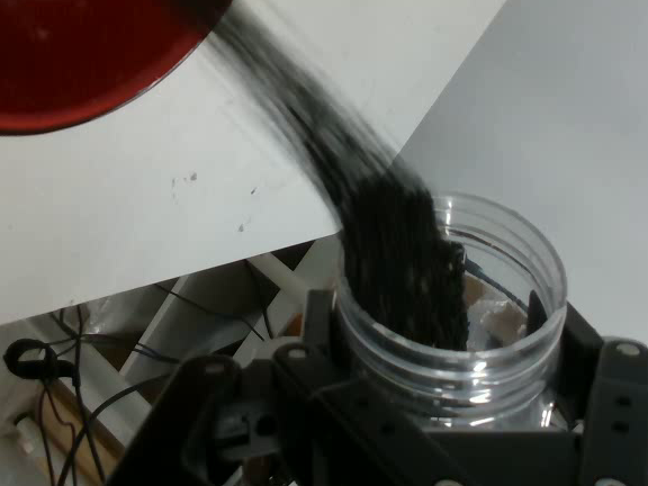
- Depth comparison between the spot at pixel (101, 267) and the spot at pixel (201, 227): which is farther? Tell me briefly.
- The spot at pixel (201, 227) sits farther back.
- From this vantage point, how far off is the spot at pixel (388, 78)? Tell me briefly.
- 635 mm.
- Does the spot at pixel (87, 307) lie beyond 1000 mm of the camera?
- Yes
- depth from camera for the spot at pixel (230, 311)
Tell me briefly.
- It's about 1725 mm away.
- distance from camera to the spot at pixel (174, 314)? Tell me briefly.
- Roughly 1493 mm from the viewpoint.
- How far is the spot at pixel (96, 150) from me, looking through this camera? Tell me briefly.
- Estimated at 371 mm.
